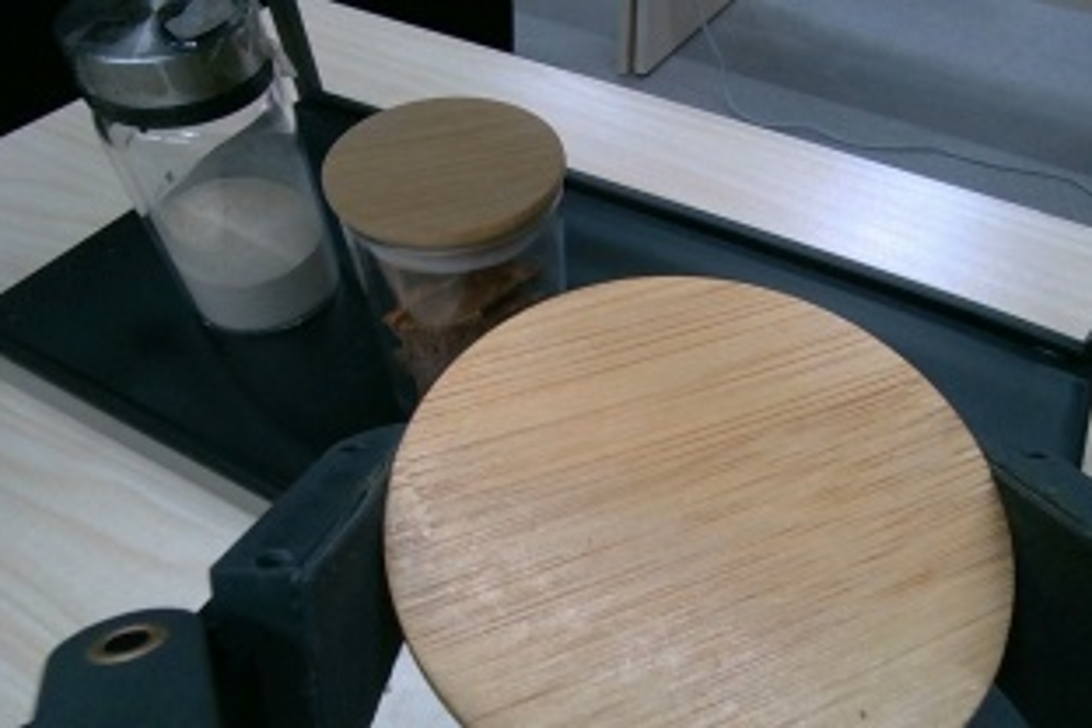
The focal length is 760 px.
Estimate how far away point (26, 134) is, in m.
0.391
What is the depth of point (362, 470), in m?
0.085
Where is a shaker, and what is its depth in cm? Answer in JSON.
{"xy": [173, 61], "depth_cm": 20.9}
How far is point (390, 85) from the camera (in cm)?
43.3
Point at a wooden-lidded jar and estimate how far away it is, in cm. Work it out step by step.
Position in the image: (442, 176)
Edge pixels: (358, 273), (559, 200)
Apparent span = √((559 − 358)² + (273 − 200)²) = 214 px
Real span ≈ 6.1 cm
Distance = focal length × real span / apparent span = 760 × 6.1 / 214 = 21.7 cm
